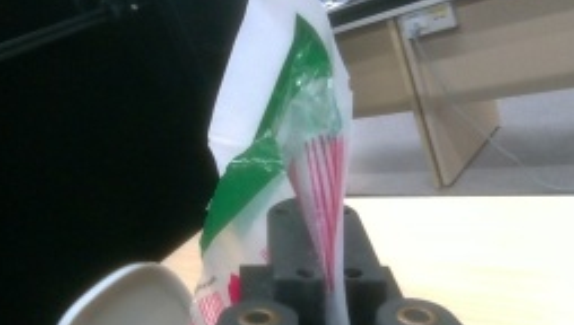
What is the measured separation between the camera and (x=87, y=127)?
1.358 metres

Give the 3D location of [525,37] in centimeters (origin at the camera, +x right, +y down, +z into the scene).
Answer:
(71.8, -37.5, 155.4)

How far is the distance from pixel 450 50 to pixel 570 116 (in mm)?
777

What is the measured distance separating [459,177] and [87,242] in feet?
4.634

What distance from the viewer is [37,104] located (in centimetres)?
127.6

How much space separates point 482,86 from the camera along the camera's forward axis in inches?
67.42

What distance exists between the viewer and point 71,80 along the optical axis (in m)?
1.344

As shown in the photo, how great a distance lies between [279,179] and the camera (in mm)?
127

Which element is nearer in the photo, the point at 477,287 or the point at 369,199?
the point at 477,287

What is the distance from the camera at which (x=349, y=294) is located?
0.081 meters

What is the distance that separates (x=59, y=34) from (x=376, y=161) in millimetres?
1576

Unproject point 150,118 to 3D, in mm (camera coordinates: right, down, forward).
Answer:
(-417, -132, 1492)

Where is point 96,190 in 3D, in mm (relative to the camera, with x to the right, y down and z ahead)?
(-540, 80, 1360)

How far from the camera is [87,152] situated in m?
1.351

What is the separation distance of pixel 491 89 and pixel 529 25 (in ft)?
0.776

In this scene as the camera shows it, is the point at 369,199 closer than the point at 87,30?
Yes

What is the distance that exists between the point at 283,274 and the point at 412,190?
2.006 meters

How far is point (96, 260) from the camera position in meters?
1.341

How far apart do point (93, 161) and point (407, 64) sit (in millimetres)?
1106

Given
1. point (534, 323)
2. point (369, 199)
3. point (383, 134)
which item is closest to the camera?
point (534, 323)

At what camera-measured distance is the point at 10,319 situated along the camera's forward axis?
3.875 feet

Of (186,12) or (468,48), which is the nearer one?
(186,12)

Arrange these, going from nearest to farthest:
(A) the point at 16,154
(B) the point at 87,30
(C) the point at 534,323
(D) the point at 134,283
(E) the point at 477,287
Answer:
(D) the point at 134,283 < (C) the point at 534,323 < (E) the point at 477,287 < (A) the point at 16,154 < (B) the point at 87,30
